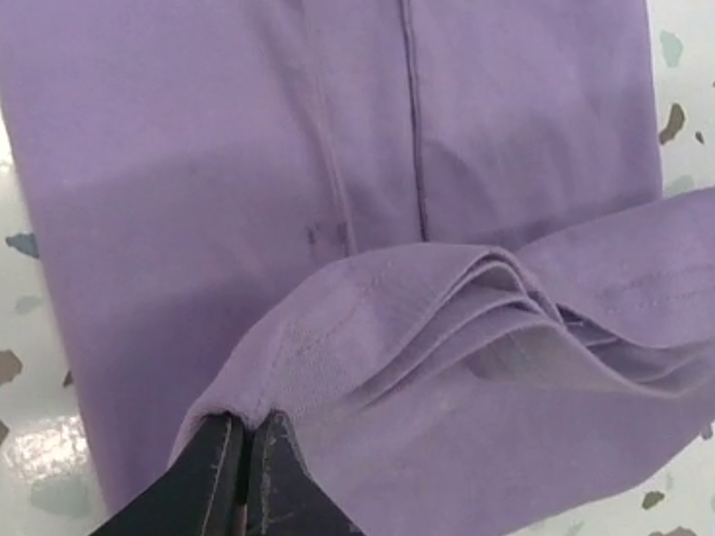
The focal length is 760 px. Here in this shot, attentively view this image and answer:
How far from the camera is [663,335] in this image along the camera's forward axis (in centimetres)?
19.7

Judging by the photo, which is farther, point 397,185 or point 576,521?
point 576,521

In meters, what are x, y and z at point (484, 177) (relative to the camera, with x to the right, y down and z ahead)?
(0.047, -0.034, 0.294)

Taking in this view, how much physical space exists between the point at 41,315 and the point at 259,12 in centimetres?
12.0

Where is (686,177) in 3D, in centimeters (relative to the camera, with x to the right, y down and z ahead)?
(14.2, -3.9, 34.3)

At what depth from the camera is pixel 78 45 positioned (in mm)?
223

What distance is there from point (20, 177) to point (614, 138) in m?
0.232

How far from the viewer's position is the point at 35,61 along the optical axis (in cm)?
21.8

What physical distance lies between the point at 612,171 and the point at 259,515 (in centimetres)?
27.1

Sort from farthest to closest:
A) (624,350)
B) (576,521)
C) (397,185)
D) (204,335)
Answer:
(576,521), (397,185), (204,335), (624,350)

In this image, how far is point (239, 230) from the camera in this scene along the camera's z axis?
0.820ft

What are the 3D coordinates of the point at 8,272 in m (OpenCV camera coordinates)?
(-0.104, 0.001, 0.217)

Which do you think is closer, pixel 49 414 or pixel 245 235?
pixel 49 414

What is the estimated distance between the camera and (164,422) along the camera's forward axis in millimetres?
241

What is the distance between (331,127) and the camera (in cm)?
26.3

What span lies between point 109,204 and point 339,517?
167 millimetres

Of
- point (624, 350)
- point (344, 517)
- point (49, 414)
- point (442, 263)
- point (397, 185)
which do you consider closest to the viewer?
point (344, 517)

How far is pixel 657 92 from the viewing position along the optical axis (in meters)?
0.332

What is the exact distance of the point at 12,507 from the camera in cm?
22.1

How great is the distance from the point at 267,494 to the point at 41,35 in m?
0.177

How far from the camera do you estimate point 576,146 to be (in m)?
0.313

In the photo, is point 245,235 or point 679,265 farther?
point 245,235

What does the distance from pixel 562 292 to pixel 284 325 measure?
0.245ft
